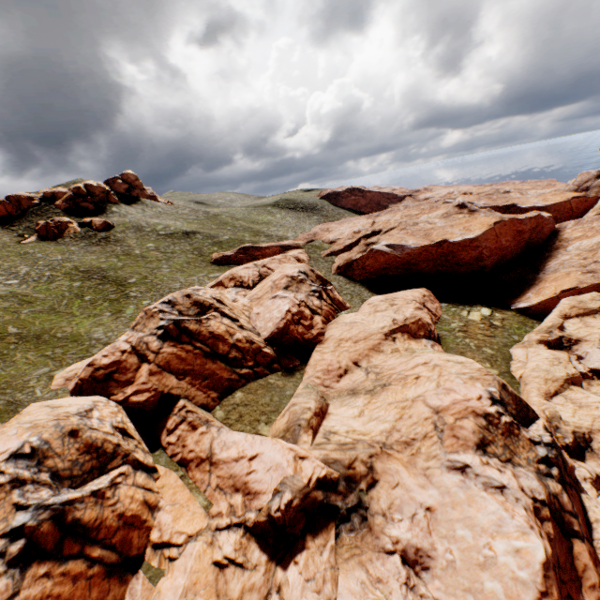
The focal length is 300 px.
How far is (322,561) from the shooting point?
1631 cm

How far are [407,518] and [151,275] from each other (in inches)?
1752

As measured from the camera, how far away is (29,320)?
1342 inches

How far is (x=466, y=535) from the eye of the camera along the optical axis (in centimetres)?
1529

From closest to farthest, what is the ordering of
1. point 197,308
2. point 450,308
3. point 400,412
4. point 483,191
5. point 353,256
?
point 400,412, point 197,308, point 450,308, point 353,256, point 483,191

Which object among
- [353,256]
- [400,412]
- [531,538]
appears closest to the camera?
[531,538]

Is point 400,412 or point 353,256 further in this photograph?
point 353,256

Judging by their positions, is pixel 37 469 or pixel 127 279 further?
pixel 127 279

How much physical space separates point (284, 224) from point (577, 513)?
224 feet

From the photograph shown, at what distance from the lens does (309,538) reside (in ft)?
55.7

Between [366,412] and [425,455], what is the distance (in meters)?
5.36

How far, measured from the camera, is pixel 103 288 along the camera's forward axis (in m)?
42.5

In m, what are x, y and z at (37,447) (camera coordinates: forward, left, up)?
(16.31, 14.30, -8.03)

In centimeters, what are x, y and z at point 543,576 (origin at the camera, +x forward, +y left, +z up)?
(1292, -1048, -1189)

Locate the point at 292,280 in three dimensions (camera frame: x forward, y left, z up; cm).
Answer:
(3819, 90, 245)

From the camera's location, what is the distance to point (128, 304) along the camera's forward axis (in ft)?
130

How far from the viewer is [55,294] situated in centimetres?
4016

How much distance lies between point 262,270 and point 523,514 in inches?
1590

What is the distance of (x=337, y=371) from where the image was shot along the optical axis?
29.4 m

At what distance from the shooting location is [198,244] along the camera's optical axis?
5969cm

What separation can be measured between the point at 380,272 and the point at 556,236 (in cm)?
3478

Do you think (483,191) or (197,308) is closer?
(197,308)

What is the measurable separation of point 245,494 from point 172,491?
192 inches
